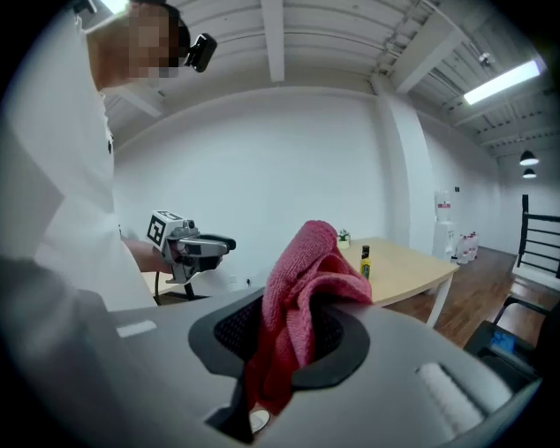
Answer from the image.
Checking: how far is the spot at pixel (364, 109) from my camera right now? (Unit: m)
~1.191 metres
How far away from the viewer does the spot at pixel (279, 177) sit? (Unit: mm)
~1332 millimetres
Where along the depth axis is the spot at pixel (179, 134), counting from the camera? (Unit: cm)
~129.2 centimetres
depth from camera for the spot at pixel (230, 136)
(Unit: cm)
~129.1 centimetres
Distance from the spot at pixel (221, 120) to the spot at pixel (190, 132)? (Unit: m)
~0.438 metres
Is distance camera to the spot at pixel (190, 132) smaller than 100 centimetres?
No
